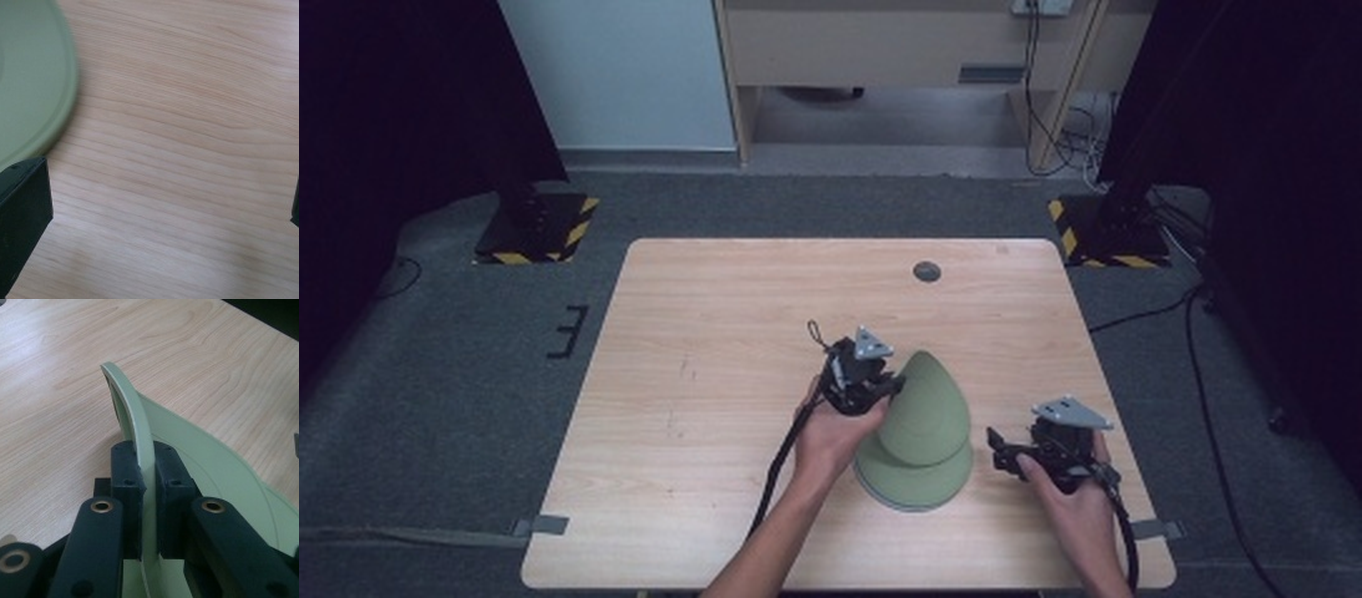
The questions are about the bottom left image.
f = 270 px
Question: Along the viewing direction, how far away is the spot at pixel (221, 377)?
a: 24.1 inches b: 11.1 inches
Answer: b

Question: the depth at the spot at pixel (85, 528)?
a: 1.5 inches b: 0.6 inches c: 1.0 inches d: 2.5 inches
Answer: d

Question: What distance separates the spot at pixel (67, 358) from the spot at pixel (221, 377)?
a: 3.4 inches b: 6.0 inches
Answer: b

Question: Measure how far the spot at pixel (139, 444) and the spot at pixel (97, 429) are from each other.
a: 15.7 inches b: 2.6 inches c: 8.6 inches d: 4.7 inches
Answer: d

